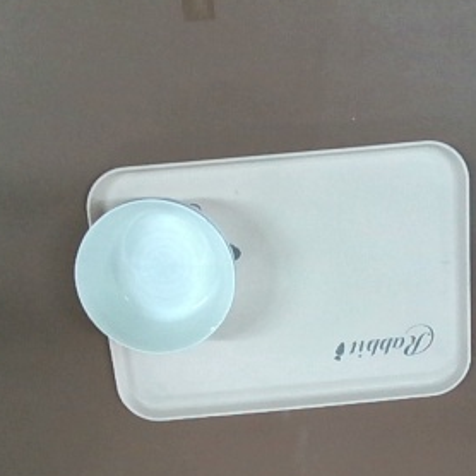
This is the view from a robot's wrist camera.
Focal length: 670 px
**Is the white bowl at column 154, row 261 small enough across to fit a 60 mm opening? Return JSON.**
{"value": false}

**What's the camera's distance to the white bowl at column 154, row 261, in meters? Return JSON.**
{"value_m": 0.534}

